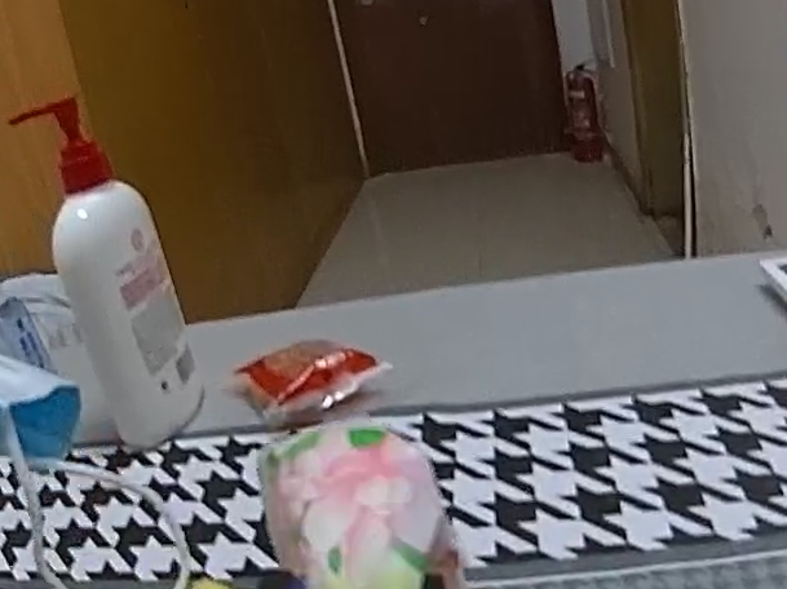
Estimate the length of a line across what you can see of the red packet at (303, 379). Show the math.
Physical span ~ 6.8 cm
Opposite edges: (253, 405), (364, 350)
Span in the image = sqrt((364 - 253)**2 + (405 - 350)**2) = 124 px
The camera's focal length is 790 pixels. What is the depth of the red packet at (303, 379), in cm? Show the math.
Distance from the camera = focal length * physical span / span in the image = 790 * 6.8 / 124 = 43.3 cm
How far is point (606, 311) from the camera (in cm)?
47.1
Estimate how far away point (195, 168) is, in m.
1.890
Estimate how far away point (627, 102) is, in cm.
269.0
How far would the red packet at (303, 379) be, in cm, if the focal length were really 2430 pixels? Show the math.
Distance from the camera = focal length * physical span / span in the image = 2430 * 6.8 / 124 = 133.3 cm
